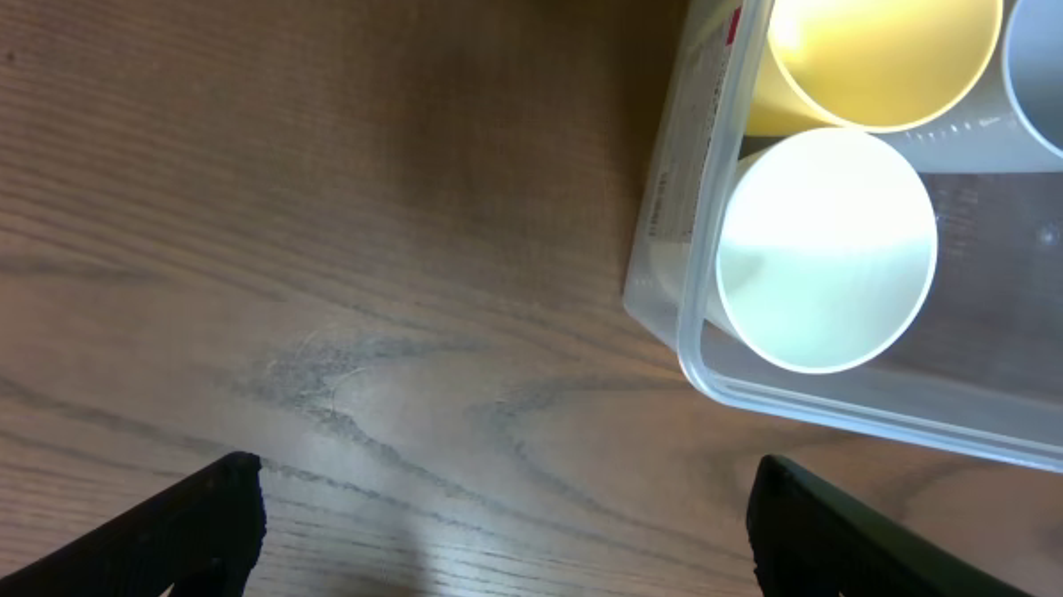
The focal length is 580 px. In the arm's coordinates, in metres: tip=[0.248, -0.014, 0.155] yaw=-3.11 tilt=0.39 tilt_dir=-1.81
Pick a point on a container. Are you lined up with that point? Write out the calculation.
Container: at (959, 393)
Where the gripper would land: (454, 333)
Offset right in the image: about 0.257 m
Offset up in the image: about -0.032 m
Image right, in the arm's axes = (cos(yaw), sin(yaw)) = (cos(-3.11), sin(-3.11)) = (-1.000, -0.032)
Image up, in the arm's axes = (-sin(yaw), cos(yaw)) = (0.032, -1.000)
Move = offset right * image right + offset up * image up = 0.257 * (-1.000, -0.032) + (-0.032) * (0.032, -1.000) = (-0.258, 0.024) m
Goal = tip + move = (0.248, -0.014) + (-0.258, 0.024) = (-0.010, 0.010) m
Distance to move = sqrt((-0.258)^2 + 0.024^2) = 0.259 m
Lined up (within 0.02 m)? 0.259 >= 0.02, so no
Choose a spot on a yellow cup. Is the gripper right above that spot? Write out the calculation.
Yellow cup: at (882, 32)
Where the gripper would land: (454, 333)
Offset right in the image: about 0.158 m
Offset up in the image: about 0.122 m
Image right, in the arm's axes = (cos(yaw), sin(yaw)) = (cos(-3.11), sin(-3.11)) = (-1.000, -0.032)
Image up, in the arm's axes = (-sin(yaw), cos(yaw)) = (0.032, -1.000)
Move = offset right * image right + offset up * image up = 0.158 * (-1.000, -0.032) + 0.122 * (0.032, -1.000) = (-0.154, -0.127) m
Goal = tip + move = (0.248, -0.014) + (-0.154, -0.127) = (0.094, -0.141) m
Distance to move = sqrt((-0.154)^2 + (-0.127)^2) = 0.200 m
Lined up (within 0.02 m)? 0.200 >= 0.02, so no
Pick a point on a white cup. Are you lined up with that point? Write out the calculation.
White cup: at (820, 283)
Where the gripper would land: (454, 333)
Offset right in the image: about 0.116 m
Offset up in the image: about 0.029 m
Image right, in the arm's axes = (cos(yaw), sin(yaw)) = (cos(-3.11), sin(-3.11)) = (-1.000, -0.032)
Image up, in the arm's axes = (-sin(yaw), cos(yaw)) = (0.032, -1.000)
Move = offset right * image right + offset up * image up = 0.116 * (-1.000, -0.032) + 0.029 * (0.032, -1.000) = (-0.115, -0.033) m
Goal = tip + move = (0.248, -0.014) + (-0.115, -0.033) = (0.133, -0.047) m
Distance to move = sqrt((-0.115)^2 + (-0.033)^2) = 0.120 m
Lined up (within 0.02 m)? 0.120 >= 0.02, so no
